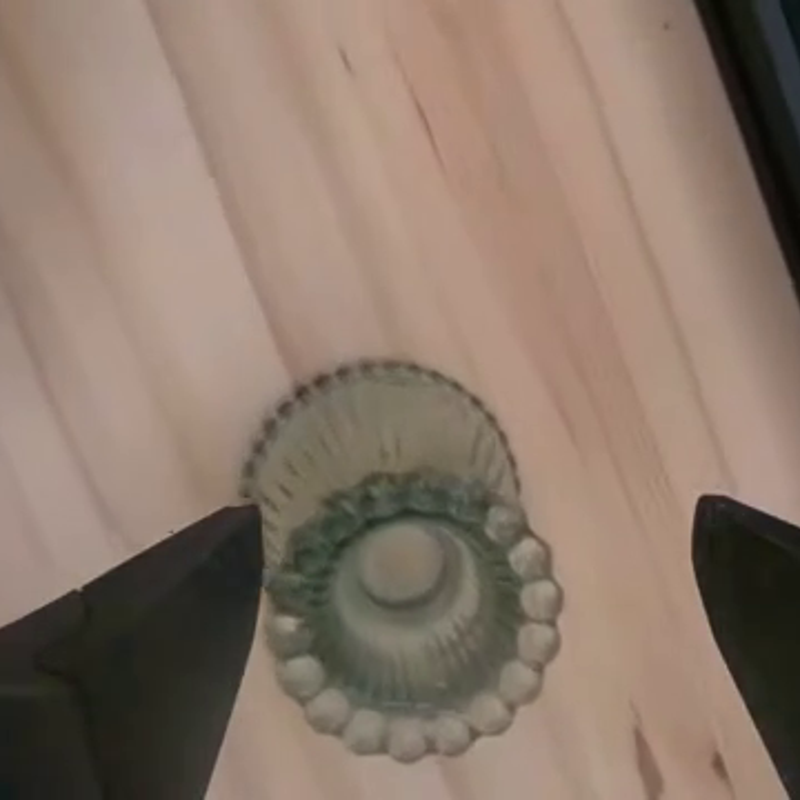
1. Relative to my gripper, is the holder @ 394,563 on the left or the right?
left
